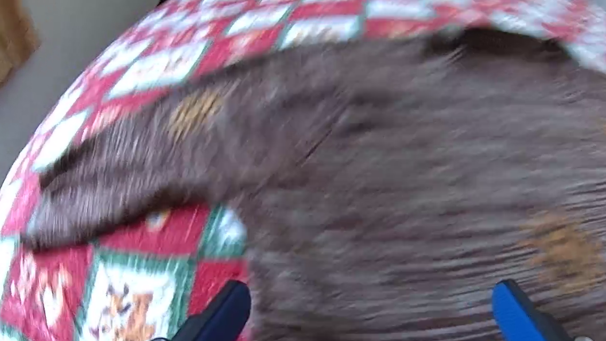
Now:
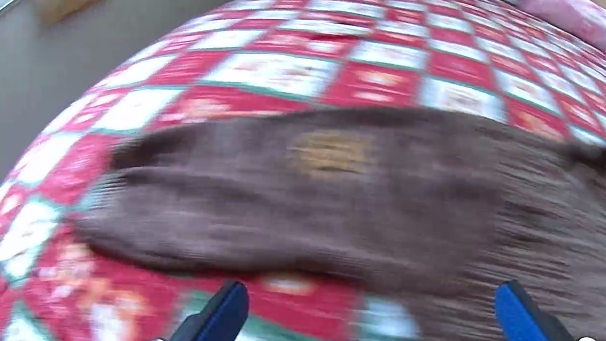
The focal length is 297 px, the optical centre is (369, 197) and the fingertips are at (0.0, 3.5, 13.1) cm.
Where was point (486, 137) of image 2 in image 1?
[332, 53]
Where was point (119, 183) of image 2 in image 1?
[50, 196]
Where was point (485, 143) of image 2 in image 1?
[330, 58]
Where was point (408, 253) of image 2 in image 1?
[249, 163]
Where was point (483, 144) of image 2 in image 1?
[327, 59]
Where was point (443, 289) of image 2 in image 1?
[279, 183]
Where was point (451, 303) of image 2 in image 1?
[286, 194]
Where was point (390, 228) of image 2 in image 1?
[235, 148]
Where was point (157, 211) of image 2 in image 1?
[74, 203]
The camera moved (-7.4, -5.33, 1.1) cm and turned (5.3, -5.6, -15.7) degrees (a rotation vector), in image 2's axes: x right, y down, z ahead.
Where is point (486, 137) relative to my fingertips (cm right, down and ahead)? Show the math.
In image 1: (332, 53)
Lens distortion: too large to triangulate
Depth ≈ 23.7 cm
Right of the camera ≈ 9.9 cm
Down from the camera ≈ -5.2 cm
Offset = (right, down, depth) - fingertips = (9.9, -5.2, 23.7) - (0.0, 3.5, 13.1) = (9.9, -8.7, 10.6) cm
Between the fingers? no
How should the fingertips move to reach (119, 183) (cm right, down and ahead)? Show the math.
In image 1: (50, 196)
Lens distortion: too large to triangulate
Depth ≈ 16.9 cm
Right of the camera ≈ -19.3 cm
Down from the camera ≈ -1.1 cm
Offset = (right, down, depth) - fingertips = (-19.3, -1.1, 16.9) - (0.0, 3.5, 13.1) = (-19.3, -4.6, 3.8) cm
Between the fingers? no
